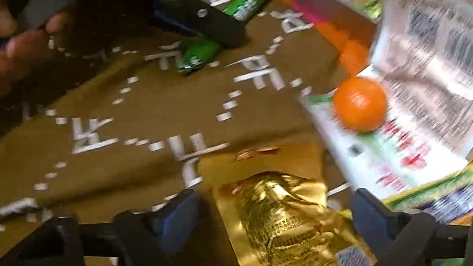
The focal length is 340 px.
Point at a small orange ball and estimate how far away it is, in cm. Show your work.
Position in the image: (358, 99)
Opposite edges: (360, 77), (360, 132)
Size in the image = 132 - 77 = 55 px
True size ≈ 3.2 cm
Distance from the camera = focal length · true size / size in the image = 340 · 3.2 / 55 = 19.8 cm
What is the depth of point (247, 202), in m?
0.14
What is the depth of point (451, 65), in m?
0.17
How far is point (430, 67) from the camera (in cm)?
18.0
